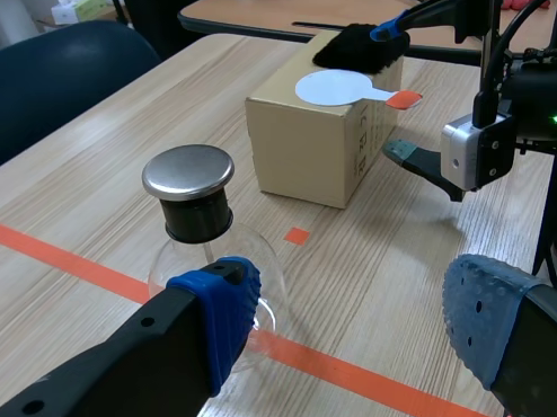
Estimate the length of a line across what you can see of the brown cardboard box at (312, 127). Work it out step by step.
Physical span ~ 13.2 cm
Edge pixels: (268, 79), (360, 179)
Apparent span = sqrt((360 - 268)**2 + (179 - 79)**2) = 136 px
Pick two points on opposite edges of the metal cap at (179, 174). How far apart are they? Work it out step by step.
Physical span ~ 4.9 cm
Edge pixels: (143, 184), (233, 161)
Apparent span = sqrt((233 - 143)**2 + (184 - 161)**2) = 93 px
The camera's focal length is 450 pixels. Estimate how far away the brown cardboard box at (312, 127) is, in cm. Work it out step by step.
Distance from the camera = focal length * physical span / apparent span = 450 * 13.2 / 136 = 43.7 cm
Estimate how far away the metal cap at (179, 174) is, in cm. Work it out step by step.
Distance from the camera = focal length * physical span / apparent span = 450 * 4.9 / 93 = 23.7 cm
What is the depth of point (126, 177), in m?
0.498
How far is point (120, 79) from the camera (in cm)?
67.0
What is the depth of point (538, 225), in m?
0.415
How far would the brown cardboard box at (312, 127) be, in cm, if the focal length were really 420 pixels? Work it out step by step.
Distance from the camera = focal length * physical span / apparent span = 420 * 13.2 / 136 = 40.8 cm
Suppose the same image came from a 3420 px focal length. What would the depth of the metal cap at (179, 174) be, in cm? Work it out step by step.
Distance from the camera = focal length * physical span / apparent span = 3420 * 4.9 / 93 = 180.2 cm
